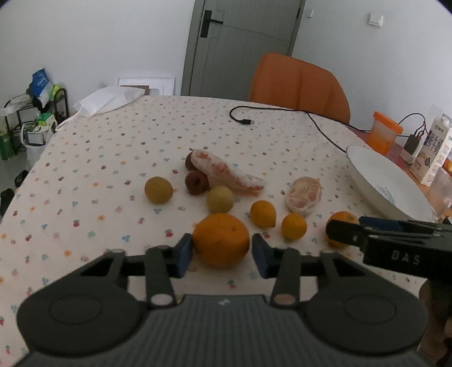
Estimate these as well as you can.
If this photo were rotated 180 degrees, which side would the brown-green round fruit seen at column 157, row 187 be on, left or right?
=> right
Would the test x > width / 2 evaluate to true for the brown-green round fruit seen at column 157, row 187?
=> no
